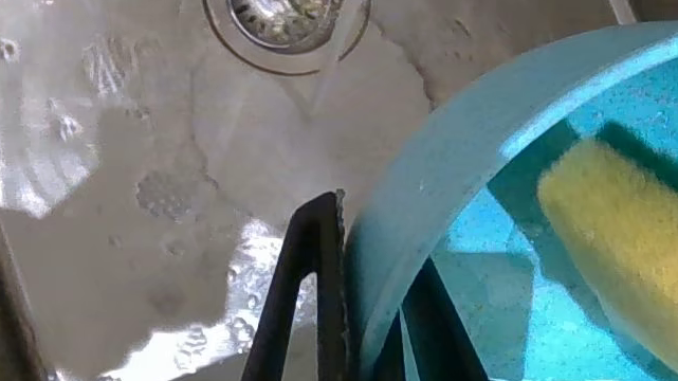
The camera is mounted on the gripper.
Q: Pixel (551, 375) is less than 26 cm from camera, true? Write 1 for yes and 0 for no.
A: 1
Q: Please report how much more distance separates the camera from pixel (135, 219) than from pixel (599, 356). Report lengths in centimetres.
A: 25.8 cm
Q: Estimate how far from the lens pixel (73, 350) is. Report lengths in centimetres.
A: 40.3 cm
